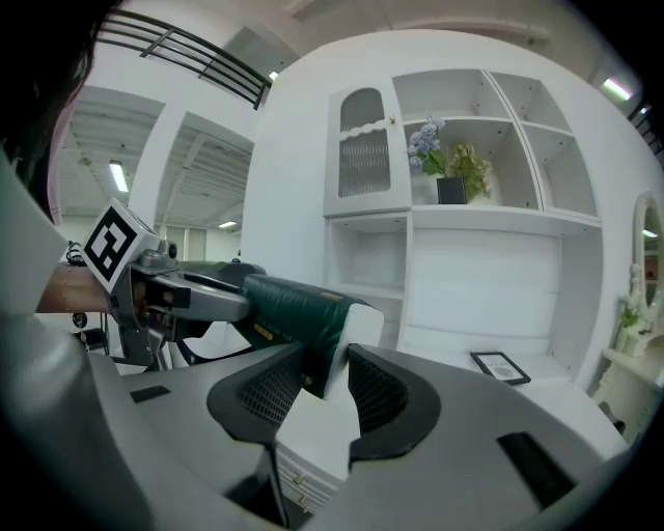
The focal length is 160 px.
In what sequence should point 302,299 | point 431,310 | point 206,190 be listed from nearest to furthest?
point 302,299 < point 431,310 < point 206,190

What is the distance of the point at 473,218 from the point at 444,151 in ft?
0.738

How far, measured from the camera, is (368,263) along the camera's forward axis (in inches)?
28.31

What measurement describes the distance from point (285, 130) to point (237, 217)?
441.9cm

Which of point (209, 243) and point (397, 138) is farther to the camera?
point (209, 243)

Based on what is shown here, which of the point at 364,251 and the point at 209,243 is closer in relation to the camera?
the point at 364,251

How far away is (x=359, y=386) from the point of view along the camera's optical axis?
0.291ft

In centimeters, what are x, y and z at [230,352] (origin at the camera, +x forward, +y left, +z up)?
(59.0, 45.6, -39.6)

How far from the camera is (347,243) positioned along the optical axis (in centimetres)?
66.2

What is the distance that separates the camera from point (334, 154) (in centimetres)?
52.1

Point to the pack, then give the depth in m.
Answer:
(295, 311), 0.113 m

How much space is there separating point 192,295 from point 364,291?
44.3 cm

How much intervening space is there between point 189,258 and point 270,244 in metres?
6.531

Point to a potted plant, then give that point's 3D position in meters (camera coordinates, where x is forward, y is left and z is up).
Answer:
(452, 166), at (0.408, -0.423, 0.344)

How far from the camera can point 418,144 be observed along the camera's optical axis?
0.363 m

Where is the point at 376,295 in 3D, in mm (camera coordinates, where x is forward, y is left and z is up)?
(468, -139, -92)

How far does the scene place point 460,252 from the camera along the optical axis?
52.1 centimetres

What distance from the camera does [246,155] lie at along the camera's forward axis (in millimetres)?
1805

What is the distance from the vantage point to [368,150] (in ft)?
1.499
